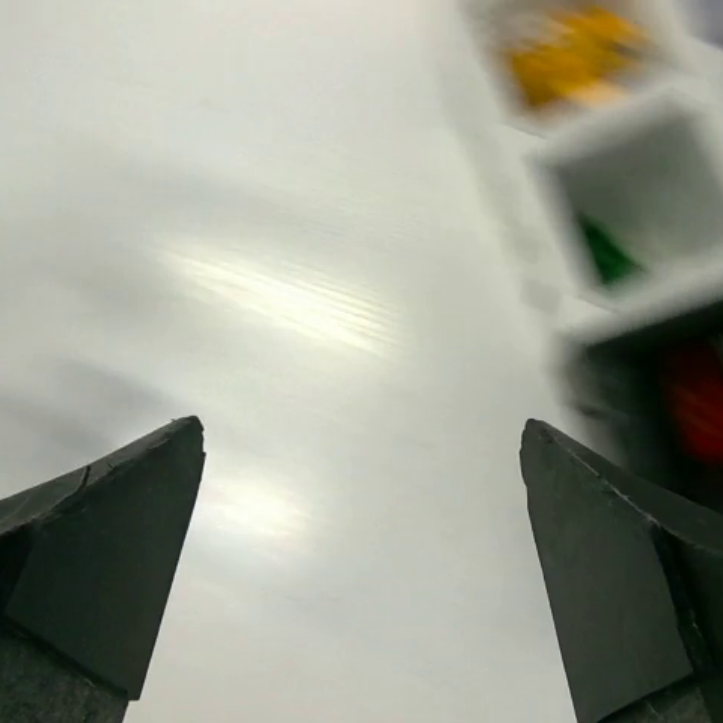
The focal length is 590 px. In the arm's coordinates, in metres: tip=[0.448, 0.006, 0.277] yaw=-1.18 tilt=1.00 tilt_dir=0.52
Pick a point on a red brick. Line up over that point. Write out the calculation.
Red brick: at (707, 407)
Where the gripper would land: (455, 428)
Gap right in the picture ≈ 0.147 m
Gap up in the picture ≈ 0.012 m
Picture right, in the arm's axes = (cos(yaw), sin(yaw)) = (cos(-1.18), sin(-1.18)) = (0.381, -0.925)
Picture up, in the arm's axes = (-sin(yaw), cos(yaw)) = (0.925, 0.381)
Move = gap right × picture right + gap up × picture up = 0.147 × (0.381, -0.925) + 0.012 × (0.925, 0.381) = (0.067, -0.131) m
New position = tip + move = (0.448, 0.006) + (0.067, -0.131) = (0.515, -0.125) m
Length of the move = √(0.067² + (-0.131)²) = 0.147 m
Lined up to begin with (within 0.02 m)? 0.147 ≥ 0.02, so no
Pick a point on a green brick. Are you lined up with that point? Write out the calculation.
Green brick: at (610, 249)
Where the gripper would land: (455, 428)
Gap right in the picture ≈ 0.098 m
Gap up in the picture ≈ 0.107 m
Picture right, in the arm's axes = (cos(yaw), sin(yaw)) = (cos(-1.18), sin(-1.18)) = (0.381, -0.925)
Picture up, in the arm's axes = (-sin(yaw), cos(yaw)) = (0.925, 0.381)
Move = gap right × picture right + gap up × picture up = 0.098 × (0.381, -0.925) + 0.107 × (0.925, 0.381) = (0.136, -0.050) m
New position = tip + move = (0.448, 0.006) + (0.136, -0.050) = (0.584, -0.044) m
Length of the move = √(0.136² + (-0.050)²) = 0.145 m
Lined up (within 0.02 m)? 0.145 ≥ 0.02, so no
